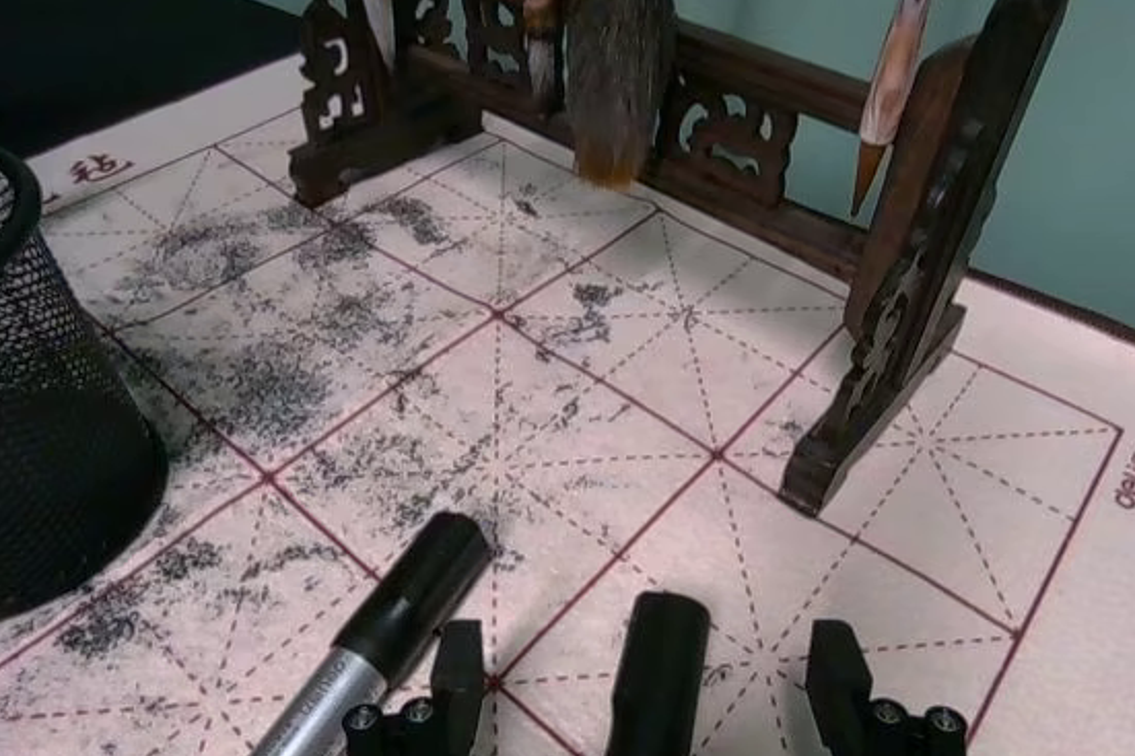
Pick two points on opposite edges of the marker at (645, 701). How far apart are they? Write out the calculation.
Real span ≈ 2.0 cm
Edges: (612, 696), (697, 709)
Span in the image = √((697 - 612)² + (709 - 696)²) = 86 px
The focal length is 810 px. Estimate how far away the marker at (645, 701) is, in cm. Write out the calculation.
Depth = focal length · real span / span in the image = 810 · 2.0 / 86 = 18.8 cm
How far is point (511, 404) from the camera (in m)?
0.28
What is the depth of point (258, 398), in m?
0.27
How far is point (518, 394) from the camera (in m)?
0.28
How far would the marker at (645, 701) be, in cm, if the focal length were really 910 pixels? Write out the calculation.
Depth = focal length · real span / span in the image = 910 · 2.0 / 86 = 21.2 cm
